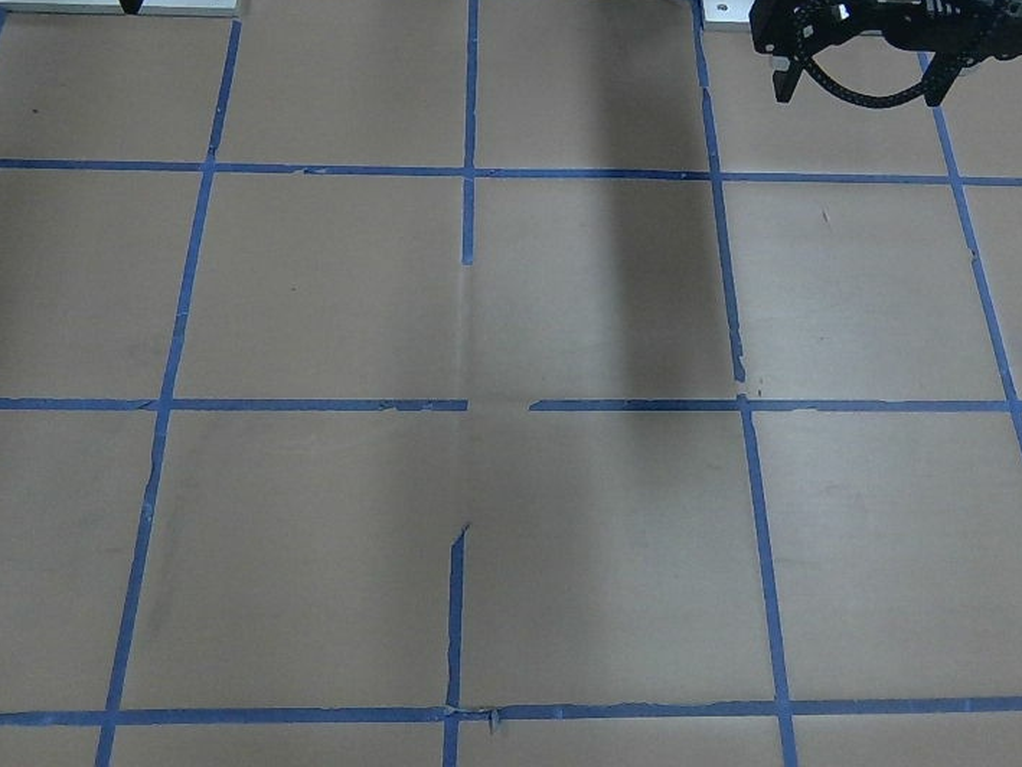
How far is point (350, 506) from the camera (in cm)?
80.5
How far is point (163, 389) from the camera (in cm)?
84.6
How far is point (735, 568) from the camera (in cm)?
79.5
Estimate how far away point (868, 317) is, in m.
0.911
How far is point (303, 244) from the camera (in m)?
0.925
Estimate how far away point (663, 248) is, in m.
0.939
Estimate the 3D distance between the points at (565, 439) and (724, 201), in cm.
29.1
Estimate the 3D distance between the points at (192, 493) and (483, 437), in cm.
23.6
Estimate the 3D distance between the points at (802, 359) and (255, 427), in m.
0.474
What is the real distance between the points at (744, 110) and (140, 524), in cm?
67.9
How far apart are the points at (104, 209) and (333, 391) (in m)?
0.288
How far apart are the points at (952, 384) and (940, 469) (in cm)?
7.9
